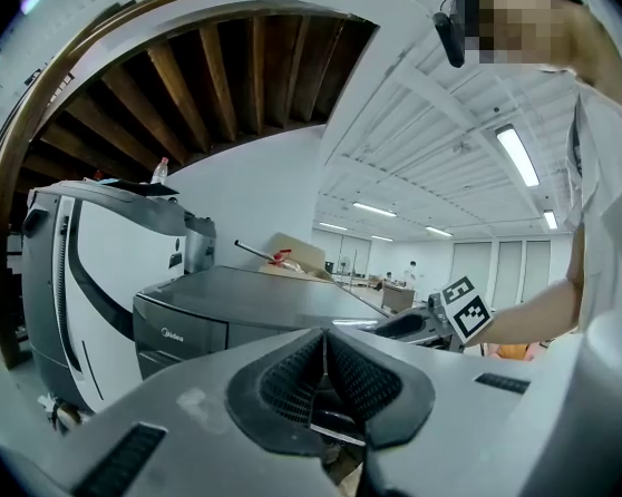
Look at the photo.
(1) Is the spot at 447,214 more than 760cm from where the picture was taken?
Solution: No
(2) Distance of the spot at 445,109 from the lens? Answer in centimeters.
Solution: 94cm
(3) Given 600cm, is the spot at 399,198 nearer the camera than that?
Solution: Yes
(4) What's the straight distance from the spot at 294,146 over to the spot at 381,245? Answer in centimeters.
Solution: 488cm
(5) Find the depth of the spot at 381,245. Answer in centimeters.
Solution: 562cm
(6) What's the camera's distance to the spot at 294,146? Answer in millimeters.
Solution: 1657mm
